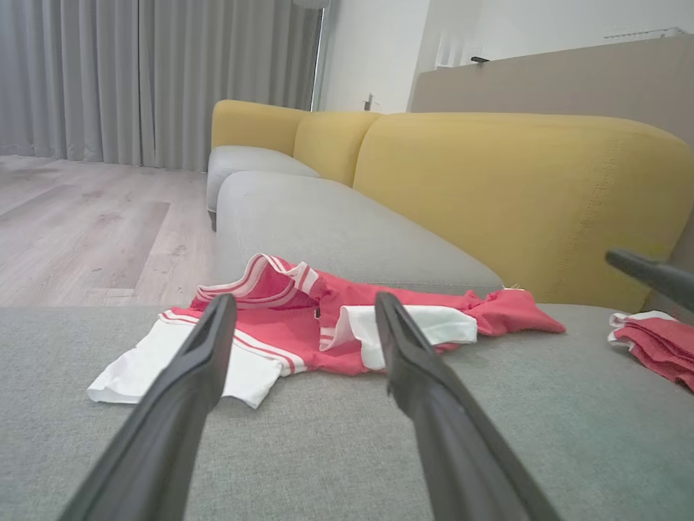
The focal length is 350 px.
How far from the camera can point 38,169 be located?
2342 mm

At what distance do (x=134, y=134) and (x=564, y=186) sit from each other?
3.390 m

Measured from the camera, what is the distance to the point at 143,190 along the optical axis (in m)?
2.239

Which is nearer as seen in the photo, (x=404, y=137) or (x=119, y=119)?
(x=404, y=137)

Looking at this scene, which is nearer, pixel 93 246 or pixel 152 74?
pixel 93 246

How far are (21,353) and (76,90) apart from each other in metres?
3.524

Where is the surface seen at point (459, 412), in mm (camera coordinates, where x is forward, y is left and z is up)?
(66, -20, -28)

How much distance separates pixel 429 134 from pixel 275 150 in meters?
1.739

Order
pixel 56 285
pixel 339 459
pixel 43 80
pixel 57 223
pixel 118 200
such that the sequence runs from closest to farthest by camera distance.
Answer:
pixel 339 459, pixel 56 285, pixel 57 223, pixel 118 200, pixel 43 80

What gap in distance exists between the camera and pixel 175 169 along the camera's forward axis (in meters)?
3.121

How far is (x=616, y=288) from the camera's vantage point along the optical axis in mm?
774

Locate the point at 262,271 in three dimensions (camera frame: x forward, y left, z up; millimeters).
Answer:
(334, 82, -11)

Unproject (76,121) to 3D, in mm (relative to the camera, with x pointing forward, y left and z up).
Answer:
(2783, 2320, 1211)

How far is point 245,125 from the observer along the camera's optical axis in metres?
2.562

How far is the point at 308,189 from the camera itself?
1158 millimetres

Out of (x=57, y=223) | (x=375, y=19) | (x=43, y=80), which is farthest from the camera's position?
(x=43, y=80)

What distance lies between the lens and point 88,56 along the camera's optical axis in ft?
8.773

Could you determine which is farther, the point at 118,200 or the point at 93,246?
the point at 118,200

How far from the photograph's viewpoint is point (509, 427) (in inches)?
10.51

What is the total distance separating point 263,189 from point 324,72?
2481mm

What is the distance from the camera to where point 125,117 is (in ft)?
9.587

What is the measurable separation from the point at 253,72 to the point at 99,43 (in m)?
1.277

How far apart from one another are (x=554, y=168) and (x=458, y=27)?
139.6 cm
